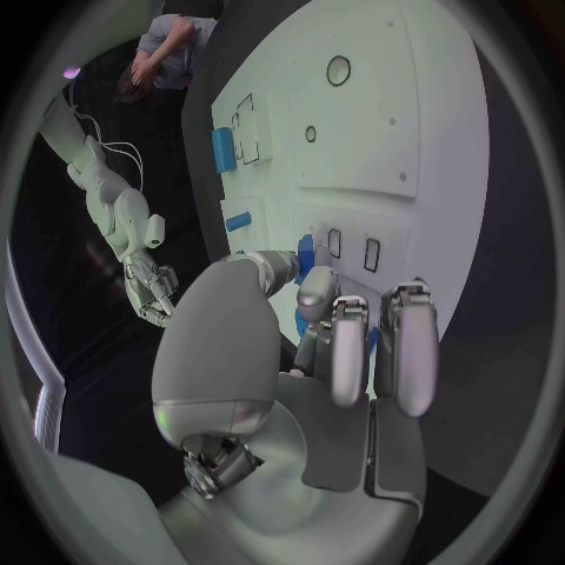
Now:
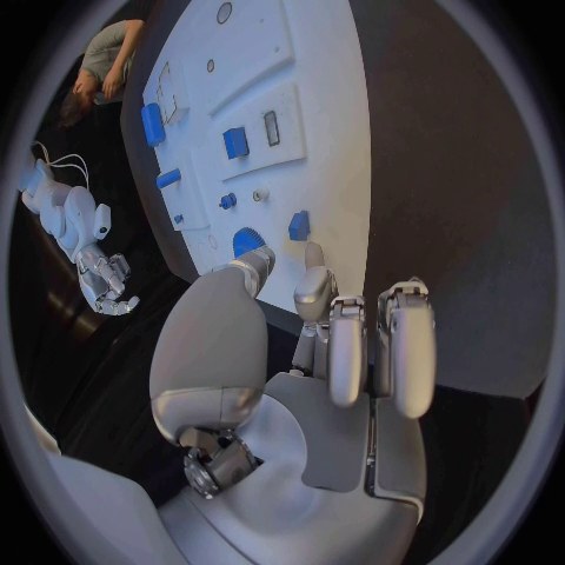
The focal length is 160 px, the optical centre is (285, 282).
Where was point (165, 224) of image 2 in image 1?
[218, 236]
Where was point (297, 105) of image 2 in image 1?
[403, 248]
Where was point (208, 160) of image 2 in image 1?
[287, 227]
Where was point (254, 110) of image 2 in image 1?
[357, 222]
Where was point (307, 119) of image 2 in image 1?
[408, 265]
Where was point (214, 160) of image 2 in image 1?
[295, 233]
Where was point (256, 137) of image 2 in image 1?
[351, 249]
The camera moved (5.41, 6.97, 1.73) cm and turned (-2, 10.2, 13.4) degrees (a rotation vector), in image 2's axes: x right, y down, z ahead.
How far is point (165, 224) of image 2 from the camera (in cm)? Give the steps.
Same point in image 1: (218, 236)
Lens distortion: too large to triangulate
Depth ≈ 37.4 cm
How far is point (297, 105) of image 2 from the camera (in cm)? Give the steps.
Same point in image 1: (403, 248)
Lens distortion: too large to triangulate
Depth ≈ 9.7 cm
